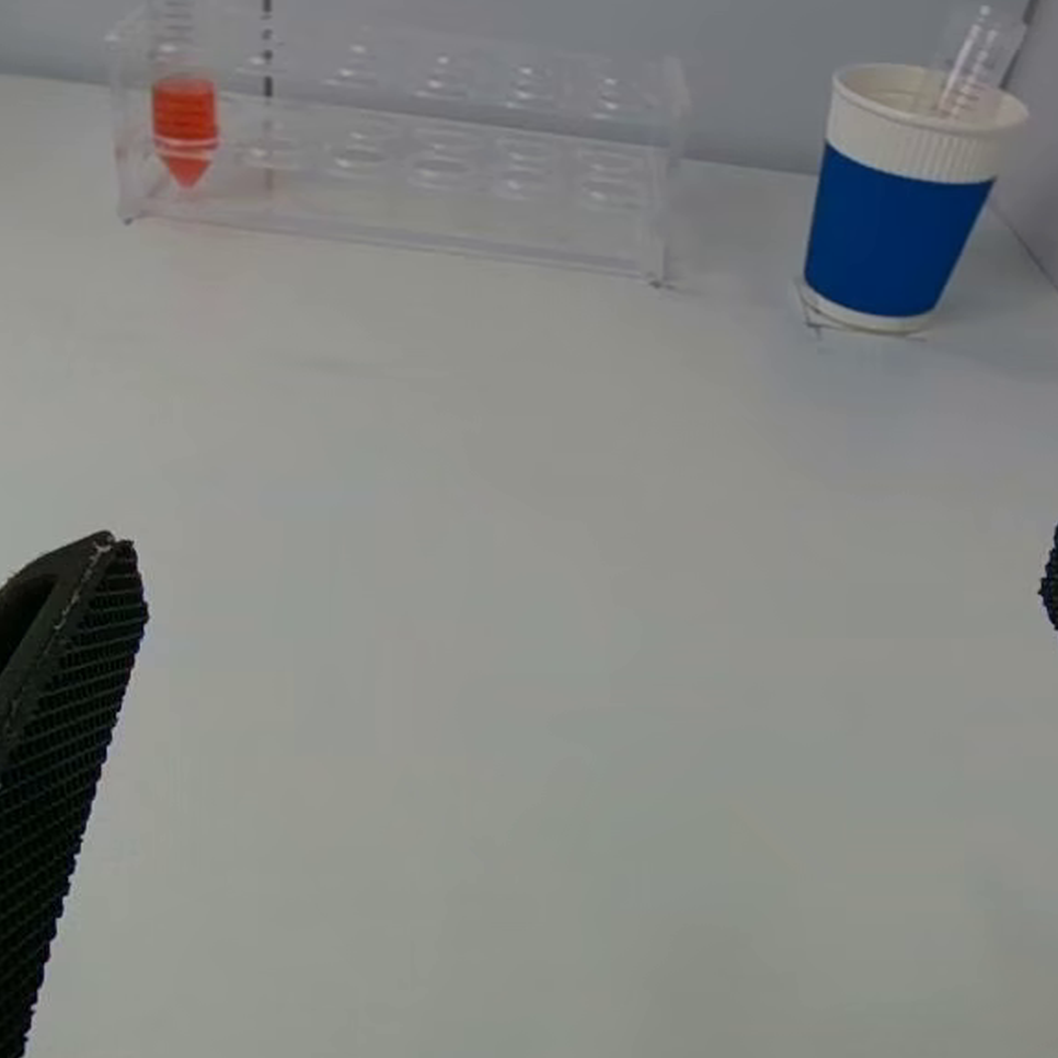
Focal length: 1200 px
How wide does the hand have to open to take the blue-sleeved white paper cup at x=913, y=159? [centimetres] around 6.2 cm
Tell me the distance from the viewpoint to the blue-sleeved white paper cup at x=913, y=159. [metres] around 0.452 m
